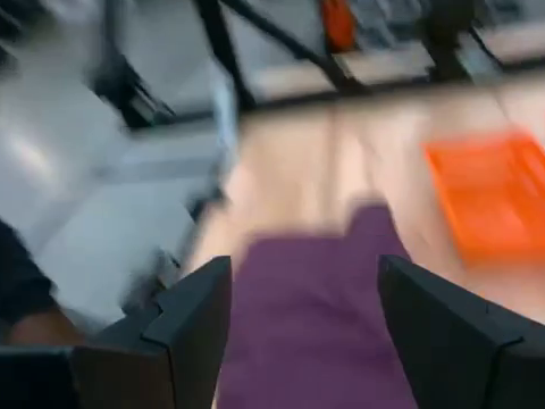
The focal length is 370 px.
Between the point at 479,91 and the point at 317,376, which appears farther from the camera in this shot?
the point at 479,91

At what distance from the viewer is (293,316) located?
298mm

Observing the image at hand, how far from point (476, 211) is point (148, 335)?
427 mm

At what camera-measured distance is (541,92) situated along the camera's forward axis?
1.770 feet

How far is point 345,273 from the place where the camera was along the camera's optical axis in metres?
0.31

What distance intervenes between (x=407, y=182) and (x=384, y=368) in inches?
11.32

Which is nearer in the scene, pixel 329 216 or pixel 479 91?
pixel 329 216

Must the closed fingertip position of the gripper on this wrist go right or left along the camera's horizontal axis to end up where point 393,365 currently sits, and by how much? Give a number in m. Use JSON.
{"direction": "right", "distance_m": 0.071}

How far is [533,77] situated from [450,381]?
66.6 centimetres

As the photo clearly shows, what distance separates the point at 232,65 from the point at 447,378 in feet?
2.12

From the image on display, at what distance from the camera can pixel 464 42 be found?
1.914 feet

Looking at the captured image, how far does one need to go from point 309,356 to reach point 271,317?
49 millimetres

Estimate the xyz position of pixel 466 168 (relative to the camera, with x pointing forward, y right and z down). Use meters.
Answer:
(0.431, 0.228, -0.042)

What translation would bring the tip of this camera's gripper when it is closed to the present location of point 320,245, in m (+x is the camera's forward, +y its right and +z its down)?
(0.254, 0.038, 0.022)

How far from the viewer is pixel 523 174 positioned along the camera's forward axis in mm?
420

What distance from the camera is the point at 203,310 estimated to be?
0.245ft

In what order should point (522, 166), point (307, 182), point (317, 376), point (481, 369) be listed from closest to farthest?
point (481, 369) → point (317, 376) → point (522, 166) → point (307, 182)

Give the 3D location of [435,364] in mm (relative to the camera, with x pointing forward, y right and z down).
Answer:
(76, 34, 33)

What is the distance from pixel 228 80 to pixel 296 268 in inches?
17.10

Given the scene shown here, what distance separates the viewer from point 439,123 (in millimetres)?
549

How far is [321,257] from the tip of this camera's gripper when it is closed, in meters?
0.24

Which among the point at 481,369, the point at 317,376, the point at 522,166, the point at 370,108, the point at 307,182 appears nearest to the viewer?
the point at 481,369

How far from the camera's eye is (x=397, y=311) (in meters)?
0.09

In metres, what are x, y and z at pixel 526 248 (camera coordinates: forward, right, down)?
(0.325, 0.226, 0.039)

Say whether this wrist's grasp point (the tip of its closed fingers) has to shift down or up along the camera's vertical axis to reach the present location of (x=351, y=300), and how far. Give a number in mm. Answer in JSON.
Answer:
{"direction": "down", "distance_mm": 55}

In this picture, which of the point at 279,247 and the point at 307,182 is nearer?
the point at 279,247

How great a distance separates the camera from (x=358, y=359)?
0.25 m
